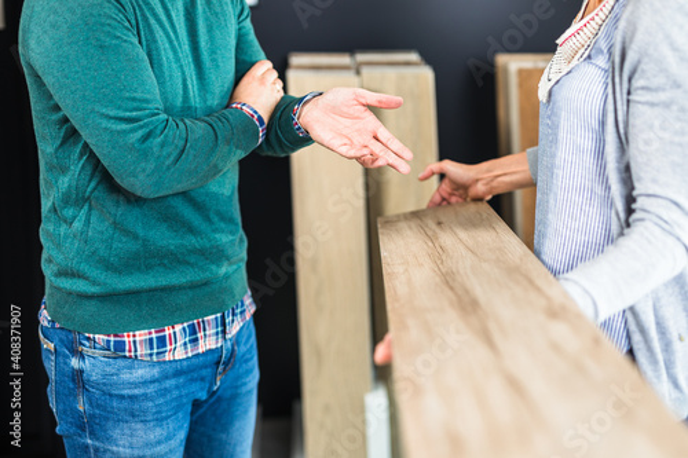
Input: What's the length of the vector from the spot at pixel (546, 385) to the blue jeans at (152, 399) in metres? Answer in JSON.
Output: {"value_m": 0.81}
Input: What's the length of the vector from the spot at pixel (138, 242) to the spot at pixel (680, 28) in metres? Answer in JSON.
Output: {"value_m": 0.95}
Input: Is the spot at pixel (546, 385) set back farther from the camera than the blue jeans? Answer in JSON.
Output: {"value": false}
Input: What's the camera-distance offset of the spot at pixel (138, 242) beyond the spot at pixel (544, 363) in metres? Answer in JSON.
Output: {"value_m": 0.50}
